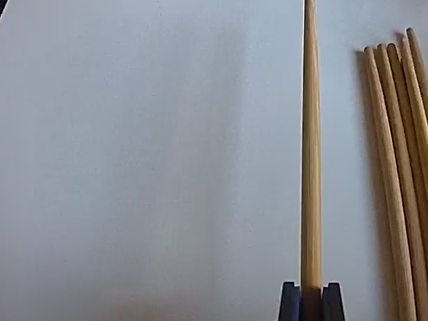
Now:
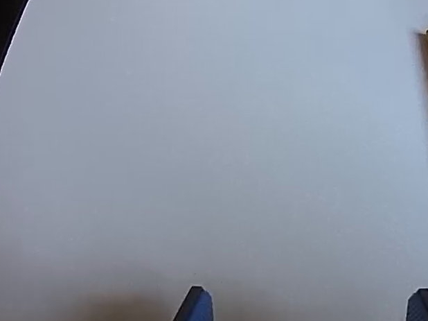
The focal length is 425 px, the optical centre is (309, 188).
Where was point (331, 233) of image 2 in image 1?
[261, 242]
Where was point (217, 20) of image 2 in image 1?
[168, 41]
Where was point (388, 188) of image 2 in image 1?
hidden
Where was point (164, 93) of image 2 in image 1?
[117, 111]
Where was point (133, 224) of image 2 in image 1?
[86, 232]
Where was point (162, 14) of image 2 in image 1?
[118, 36]
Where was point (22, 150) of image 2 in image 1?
out of view
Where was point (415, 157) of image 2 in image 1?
[346, 171]
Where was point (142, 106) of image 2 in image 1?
[97, 123]
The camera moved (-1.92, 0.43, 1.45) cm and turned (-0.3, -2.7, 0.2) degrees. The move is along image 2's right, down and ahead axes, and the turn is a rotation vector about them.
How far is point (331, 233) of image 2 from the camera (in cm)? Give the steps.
In image 1: (261, 242)
Lens distortion: small
With the camera's turn undone = (261, 242) rotated by (0.3, 2.7, -0.2) degrees = (281, 240)
Disparity in x = 281 − 331 = -50 px
Pixels from centre = 281 − 309 = -28 px
Depth = (focal length × move right − pixels from centre × move ahead) / disparity = (425 × (-1.92) − (-28) × 1.45) / (-50) = (-816 − (-40.6)) / (-50) = -775.4 / (-50) = 15.5 cm
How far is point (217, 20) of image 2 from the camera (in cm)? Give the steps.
In image 1: (168, 41)
Lens distortion: too large to triangulate
Estimated depth ≈ 19.0 cm
